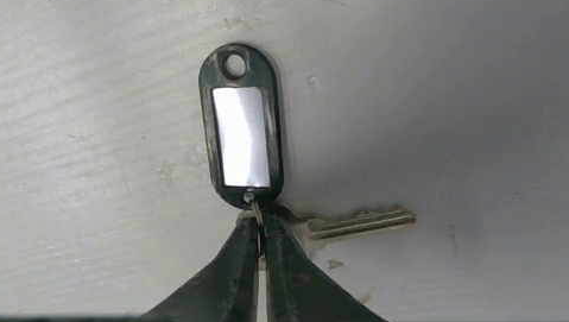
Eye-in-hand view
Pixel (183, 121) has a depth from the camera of 15.2 centimetres.
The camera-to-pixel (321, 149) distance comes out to 14.6 centimetres.
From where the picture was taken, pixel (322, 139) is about 14.5 centimetres away.
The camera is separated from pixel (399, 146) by 14.1 centimetres.
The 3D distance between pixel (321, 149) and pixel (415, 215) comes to 3.3 centimetres.
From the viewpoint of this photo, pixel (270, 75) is 13.9 centimetres away.
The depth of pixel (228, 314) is 7.9 centimetres.
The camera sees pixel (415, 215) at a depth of 14.8 centimetres.
